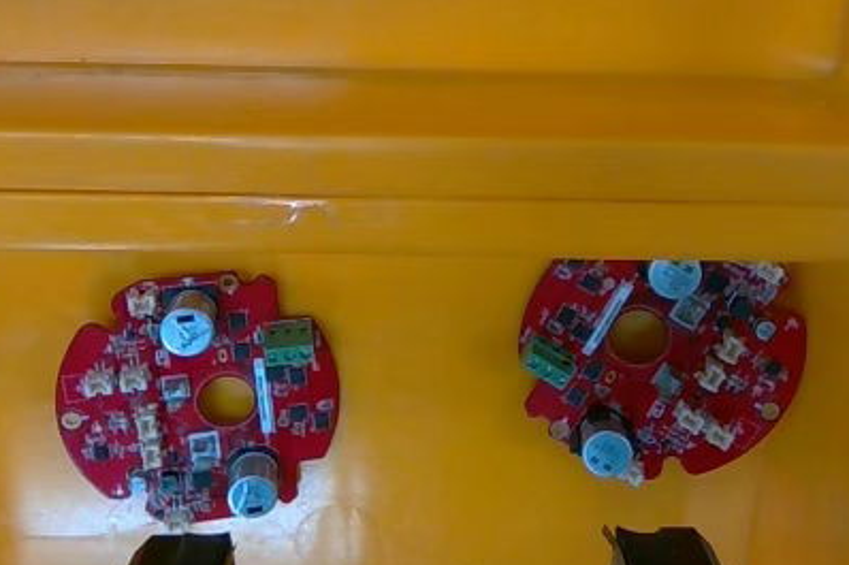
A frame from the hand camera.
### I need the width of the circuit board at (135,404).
3.6 inches

